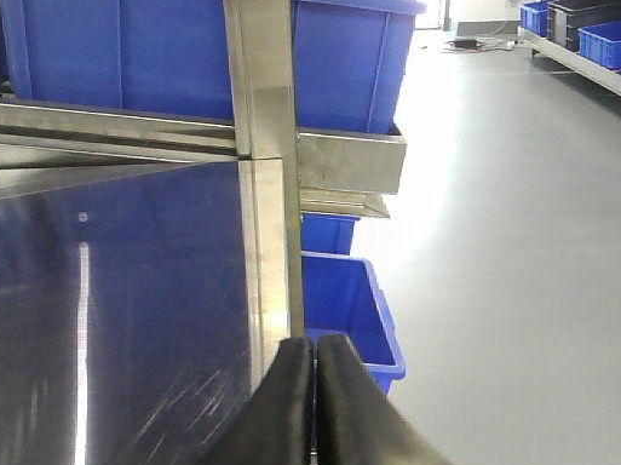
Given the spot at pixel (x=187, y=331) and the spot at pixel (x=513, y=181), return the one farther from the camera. the spot at pixel (x=513, y=181)
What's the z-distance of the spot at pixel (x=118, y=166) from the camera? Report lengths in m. ~0.623 metres
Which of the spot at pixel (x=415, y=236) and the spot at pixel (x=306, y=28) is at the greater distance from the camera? the spot at pixel (x=415, y=236)
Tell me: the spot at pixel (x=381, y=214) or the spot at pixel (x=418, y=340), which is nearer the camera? the spot at pixel (x=381, y=214)
